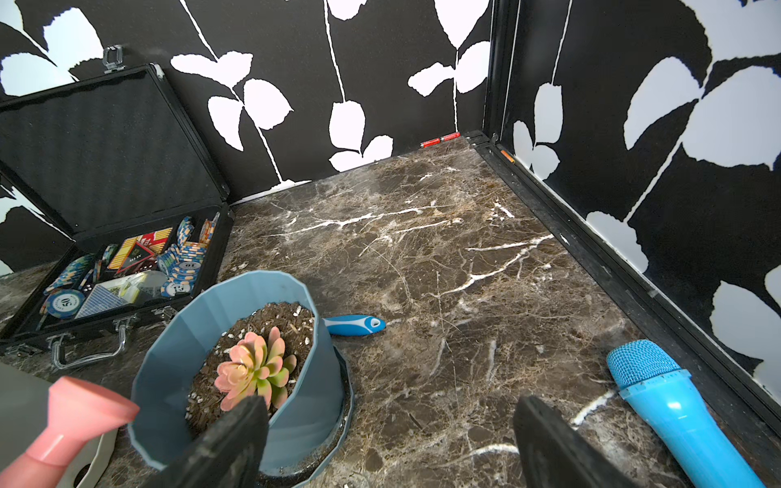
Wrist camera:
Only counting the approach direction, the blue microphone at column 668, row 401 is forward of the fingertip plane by 0.075 metres.
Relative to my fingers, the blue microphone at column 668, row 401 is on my right.
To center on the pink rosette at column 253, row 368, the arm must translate left.
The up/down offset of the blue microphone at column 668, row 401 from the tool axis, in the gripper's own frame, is 0.098 metres down.
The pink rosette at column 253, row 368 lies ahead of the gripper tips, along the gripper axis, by 0.088 metres.
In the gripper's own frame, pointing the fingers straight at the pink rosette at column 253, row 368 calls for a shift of 0.104 metres left and 0.082 metres down.
